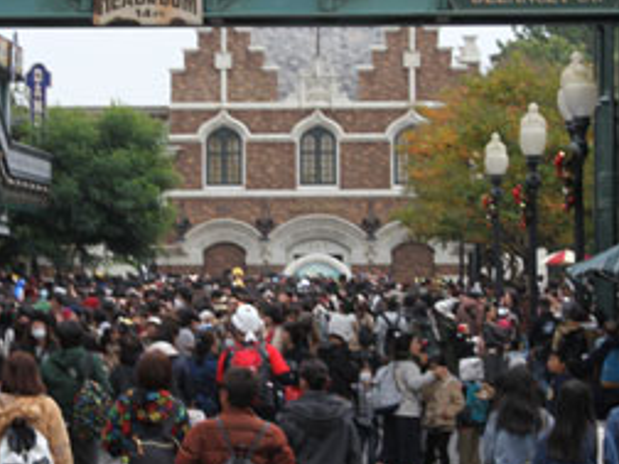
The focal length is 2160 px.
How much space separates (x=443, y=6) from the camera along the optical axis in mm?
20147

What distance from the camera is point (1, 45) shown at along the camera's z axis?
70608mm

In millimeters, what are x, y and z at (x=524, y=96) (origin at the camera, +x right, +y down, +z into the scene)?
(6001, -3777, 60512)

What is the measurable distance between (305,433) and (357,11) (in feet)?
25.9

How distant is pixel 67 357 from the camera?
17101mm

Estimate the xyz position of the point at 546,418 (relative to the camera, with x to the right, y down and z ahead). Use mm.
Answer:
(1475, 1162, 13558)

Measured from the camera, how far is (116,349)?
21.4 m

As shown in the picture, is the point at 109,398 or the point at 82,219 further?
the point at 82,219

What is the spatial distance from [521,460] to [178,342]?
366 inches

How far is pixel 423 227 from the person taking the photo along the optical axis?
71.1m

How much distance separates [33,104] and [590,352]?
55.1 meters

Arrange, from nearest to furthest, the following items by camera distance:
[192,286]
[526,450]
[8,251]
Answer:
1. [526,450]
2. [192,286]
3. [8,251]

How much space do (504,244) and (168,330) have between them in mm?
40046

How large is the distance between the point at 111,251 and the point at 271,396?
5419cm

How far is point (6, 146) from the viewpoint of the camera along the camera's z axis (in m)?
52.4

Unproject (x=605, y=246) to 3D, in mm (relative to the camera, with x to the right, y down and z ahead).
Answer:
(5178, 255, 38040)

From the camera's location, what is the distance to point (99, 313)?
28366mm

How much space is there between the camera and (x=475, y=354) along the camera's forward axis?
82.4 feet

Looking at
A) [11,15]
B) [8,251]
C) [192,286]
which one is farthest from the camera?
[8,251]

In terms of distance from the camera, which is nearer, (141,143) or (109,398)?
(109,398)

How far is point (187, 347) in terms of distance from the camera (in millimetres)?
21682

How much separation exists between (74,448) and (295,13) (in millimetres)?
5013
